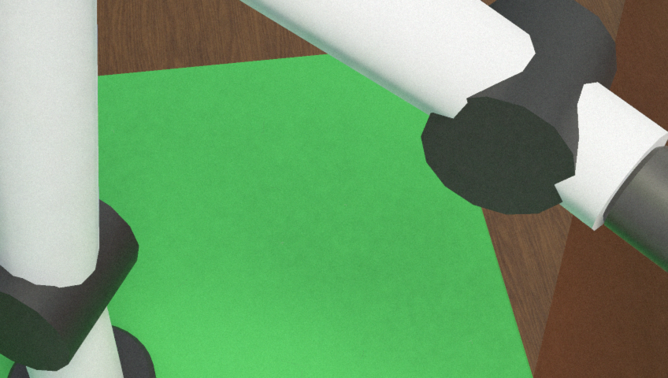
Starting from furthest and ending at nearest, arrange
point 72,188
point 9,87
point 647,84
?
point 647,84
point 72,188
point 9,87

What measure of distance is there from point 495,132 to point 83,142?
0.699ft

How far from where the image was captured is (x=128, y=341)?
33.51 inches

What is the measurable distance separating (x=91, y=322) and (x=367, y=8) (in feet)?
1.006

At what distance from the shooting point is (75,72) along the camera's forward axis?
564 mm

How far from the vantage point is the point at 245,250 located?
3.125 feet

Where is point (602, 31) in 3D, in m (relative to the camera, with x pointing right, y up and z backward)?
(0.139, 0.082, -0.610)

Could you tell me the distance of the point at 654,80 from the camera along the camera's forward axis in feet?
3.542

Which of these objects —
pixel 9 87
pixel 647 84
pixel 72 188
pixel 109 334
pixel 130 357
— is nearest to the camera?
pixel 9 87

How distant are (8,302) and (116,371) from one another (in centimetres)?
14.3

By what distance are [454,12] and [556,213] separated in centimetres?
152.6

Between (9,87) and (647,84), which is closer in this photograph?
(9,87)

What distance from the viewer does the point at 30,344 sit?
716 mm

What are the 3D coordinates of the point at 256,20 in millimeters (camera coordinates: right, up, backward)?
(-156, 339, -2368)

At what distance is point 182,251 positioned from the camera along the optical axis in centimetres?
95.1

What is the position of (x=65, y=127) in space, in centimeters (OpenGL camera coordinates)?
(-13.5, 3.1, -59.0)

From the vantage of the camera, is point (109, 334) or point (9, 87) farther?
point (109, 334)

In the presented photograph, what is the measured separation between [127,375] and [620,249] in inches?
23.37

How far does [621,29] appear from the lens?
115.0 centimetres

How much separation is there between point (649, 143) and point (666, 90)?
0.510 metres

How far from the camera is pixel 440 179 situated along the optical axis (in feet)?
2.016

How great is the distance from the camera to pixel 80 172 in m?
0.627

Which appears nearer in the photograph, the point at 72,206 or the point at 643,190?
the point at 643,190
